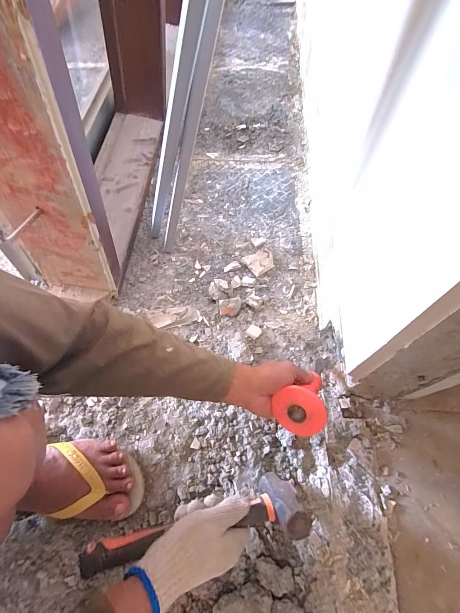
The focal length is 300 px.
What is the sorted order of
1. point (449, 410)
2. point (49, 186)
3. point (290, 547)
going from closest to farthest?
1. point (49, 186)
2. point (290, 547)
3. point (449, 410)

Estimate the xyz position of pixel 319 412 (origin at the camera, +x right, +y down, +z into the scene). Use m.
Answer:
(0.121, 0.142, 0.405)

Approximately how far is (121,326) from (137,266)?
1.218 feet

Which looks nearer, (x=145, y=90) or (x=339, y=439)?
(x=339, y=439)

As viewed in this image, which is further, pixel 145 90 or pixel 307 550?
pixel 145 90

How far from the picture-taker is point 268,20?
1339 millimetres

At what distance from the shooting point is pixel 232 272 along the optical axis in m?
0.666

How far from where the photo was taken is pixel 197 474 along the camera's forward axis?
0.493 m

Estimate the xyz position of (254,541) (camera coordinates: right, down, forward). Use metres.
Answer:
(0.036, 0.354, 0.454)

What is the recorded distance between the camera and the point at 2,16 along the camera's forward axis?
0.216 m

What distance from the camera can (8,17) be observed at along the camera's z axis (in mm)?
216

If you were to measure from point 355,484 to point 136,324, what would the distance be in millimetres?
422

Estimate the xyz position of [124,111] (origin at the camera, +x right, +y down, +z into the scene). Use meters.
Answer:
(-0.297, -0.550, 0.850)

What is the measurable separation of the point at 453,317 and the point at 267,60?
131.1 centimetres

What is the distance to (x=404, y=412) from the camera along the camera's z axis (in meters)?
0.535

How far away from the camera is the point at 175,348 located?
14.89 inches

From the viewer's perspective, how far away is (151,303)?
0.636m

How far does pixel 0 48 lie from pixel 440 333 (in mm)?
447

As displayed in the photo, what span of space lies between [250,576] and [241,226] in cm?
66.4

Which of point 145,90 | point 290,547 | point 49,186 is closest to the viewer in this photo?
point 49,186

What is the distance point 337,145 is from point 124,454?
946mm

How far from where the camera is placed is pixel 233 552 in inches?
14.37
